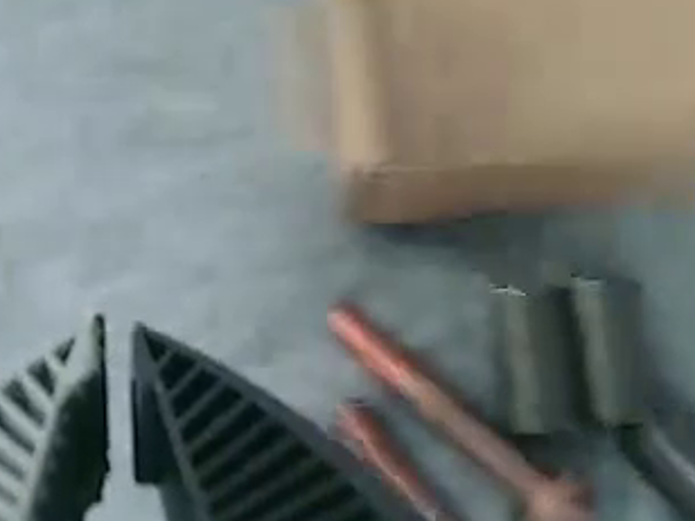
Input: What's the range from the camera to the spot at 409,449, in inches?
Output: About 9.4 inches from the camera.
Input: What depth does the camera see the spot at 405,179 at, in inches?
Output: Somewhere near 9.0 inches.
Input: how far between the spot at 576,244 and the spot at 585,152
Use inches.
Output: Looks like 1.1 inches.
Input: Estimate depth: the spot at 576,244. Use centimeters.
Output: That's 24.9 centimeters.
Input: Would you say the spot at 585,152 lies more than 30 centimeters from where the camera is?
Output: no
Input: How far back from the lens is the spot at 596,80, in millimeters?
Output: Roughly 273 millimeters.
